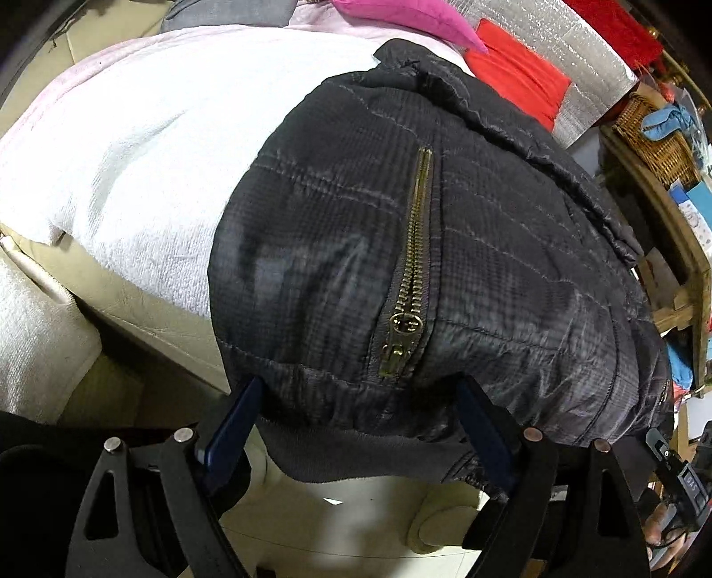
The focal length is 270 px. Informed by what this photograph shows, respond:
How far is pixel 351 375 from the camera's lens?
0.099m

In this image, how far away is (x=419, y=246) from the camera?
4.17 inches

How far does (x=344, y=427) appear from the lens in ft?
0.364

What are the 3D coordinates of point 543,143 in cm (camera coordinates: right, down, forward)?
(21.4, -18.3, 21.2)

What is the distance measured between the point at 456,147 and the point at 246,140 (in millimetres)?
144

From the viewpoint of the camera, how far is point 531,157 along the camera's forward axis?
0.212m

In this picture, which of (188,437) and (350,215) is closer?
(188,437)

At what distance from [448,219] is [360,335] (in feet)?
0.242

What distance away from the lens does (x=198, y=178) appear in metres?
0.122

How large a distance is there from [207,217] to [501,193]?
0.181 meters

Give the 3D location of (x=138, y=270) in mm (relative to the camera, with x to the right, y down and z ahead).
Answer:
(-112, -18, 109)

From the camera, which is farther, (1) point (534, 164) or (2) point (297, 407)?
(1) point (534, 164)

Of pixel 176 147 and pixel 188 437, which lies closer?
pixel 188 437

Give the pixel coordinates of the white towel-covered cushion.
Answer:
(134, 134)

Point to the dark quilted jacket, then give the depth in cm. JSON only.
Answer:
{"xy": [445, 222], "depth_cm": 12.0}

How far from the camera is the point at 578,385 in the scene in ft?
0.369

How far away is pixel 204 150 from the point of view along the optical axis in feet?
0.420

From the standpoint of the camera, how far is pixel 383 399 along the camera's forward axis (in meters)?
0.103

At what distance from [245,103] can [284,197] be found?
0.127 m
